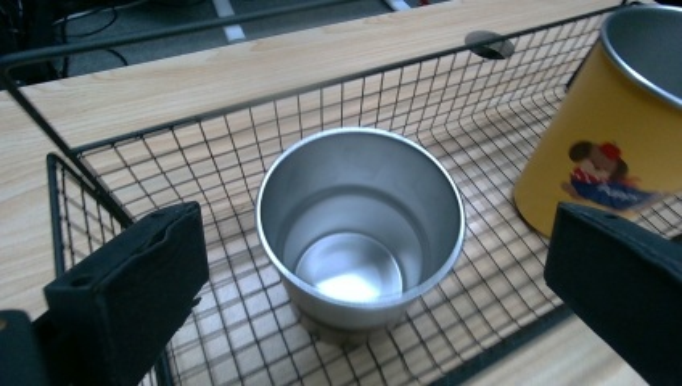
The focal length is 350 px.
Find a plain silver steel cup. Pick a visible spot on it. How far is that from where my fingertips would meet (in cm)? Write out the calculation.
Where the fingertips would meet: at (372, 213), depth: about 11.2 cm
Plain silver steel cup: at (361, 229), depth: about 20.6 cm
Forward = object depth - fingertip depth = 20.6 - 11.2 = 9.4 cm
Right of the fingertips: about 0.2 cm
Down from the fingertips: about 1.5 cm
Total distance = sqrt(forward^2 + right^2 + down^2) = sqrt(9.4^2 + 0.2^2 + 1.5^2) = 9.5 cm
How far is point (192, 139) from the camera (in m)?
0.257
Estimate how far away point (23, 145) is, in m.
0.243
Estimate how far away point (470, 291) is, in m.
0.200
